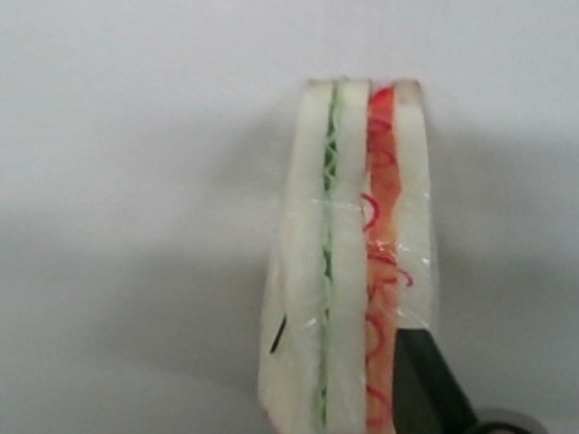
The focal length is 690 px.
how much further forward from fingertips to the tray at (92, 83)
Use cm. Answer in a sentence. The tray at (92, 83) lies ahead of the gripper tips, along the gripper axis, by 14.0 cm.
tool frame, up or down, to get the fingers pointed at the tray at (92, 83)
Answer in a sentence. In the gripper's frame, the vertical direction toward the tray at (92, 83) is up.
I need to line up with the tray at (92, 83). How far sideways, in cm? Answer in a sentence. I need to move sideways to line up with the tray at (92, 83), and the move is 5.4 cm left.
